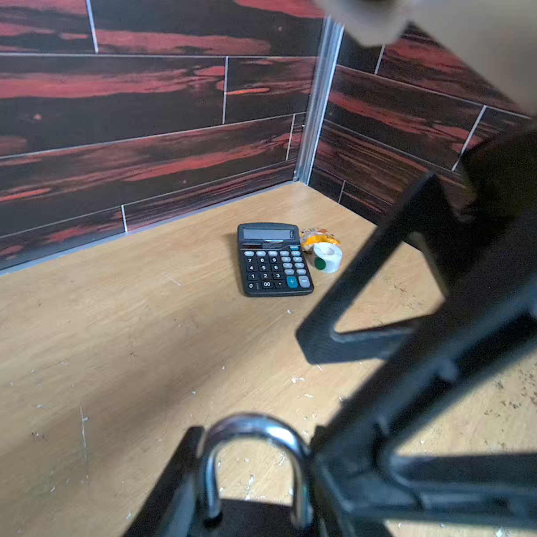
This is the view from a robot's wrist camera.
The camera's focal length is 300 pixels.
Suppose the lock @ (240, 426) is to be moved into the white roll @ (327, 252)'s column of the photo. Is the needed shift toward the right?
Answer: yes
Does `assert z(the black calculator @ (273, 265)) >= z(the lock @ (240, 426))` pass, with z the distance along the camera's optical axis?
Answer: yes
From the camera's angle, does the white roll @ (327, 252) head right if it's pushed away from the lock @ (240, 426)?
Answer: yes
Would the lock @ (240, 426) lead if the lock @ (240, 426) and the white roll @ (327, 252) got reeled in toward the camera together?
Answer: yes
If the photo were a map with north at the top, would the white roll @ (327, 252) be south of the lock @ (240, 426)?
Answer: no
